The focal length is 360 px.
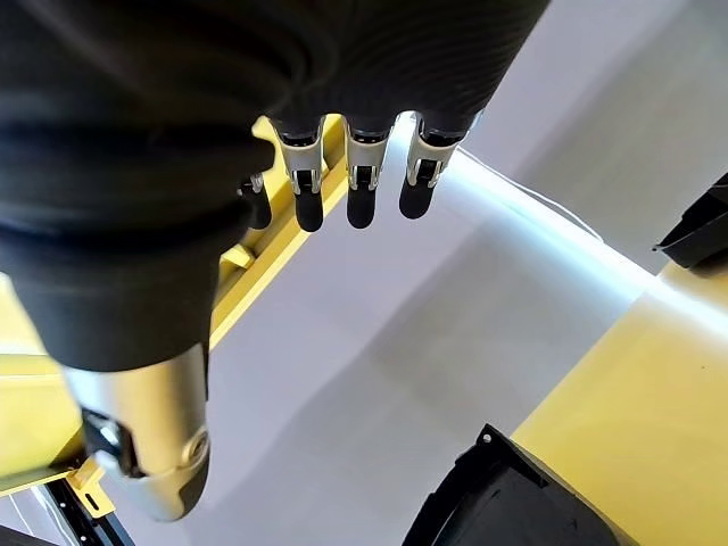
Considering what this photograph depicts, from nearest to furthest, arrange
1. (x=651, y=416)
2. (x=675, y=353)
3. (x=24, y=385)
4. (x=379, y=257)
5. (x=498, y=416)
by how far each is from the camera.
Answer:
(x=651, y=416)
(x=675, y=353)
(x=24, y=385)
(x=498, y=416)
(x=379, y=257)

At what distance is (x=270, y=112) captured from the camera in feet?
0.201

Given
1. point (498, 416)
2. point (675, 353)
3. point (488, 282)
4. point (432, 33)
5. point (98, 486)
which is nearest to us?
point (432, 33)

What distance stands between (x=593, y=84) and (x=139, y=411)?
94.9cm

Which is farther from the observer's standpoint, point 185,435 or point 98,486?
point 98,486

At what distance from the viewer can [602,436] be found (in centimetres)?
24.4

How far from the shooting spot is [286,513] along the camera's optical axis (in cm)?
70.0

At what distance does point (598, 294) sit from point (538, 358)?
6.25 inches

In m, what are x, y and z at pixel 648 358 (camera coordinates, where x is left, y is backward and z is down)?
(-0.222, -0.265, 0.050)

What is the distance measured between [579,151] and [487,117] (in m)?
0.191

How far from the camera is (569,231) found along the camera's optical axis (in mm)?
681

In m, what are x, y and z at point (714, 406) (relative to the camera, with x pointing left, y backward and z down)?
(-0.184, -0.177, 0.058)

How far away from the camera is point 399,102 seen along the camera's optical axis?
0.263ft

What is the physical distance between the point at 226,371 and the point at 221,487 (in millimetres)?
231

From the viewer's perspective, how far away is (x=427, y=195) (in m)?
0.161

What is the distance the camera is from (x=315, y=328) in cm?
75.9

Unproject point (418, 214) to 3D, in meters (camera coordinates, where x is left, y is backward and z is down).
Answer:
(-0.034, -0.174, -0.037)

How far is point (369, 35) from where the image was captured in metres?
0.061

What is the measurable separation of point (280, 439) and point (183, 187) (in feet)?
2.485

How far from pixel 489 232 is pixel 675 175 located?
33.8cm

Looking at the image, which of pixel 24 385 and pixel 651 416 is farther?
pixel 24 385

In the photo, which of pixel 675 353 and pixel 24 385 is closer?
pixel 675 353

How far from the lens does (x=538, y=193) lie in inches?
27.76
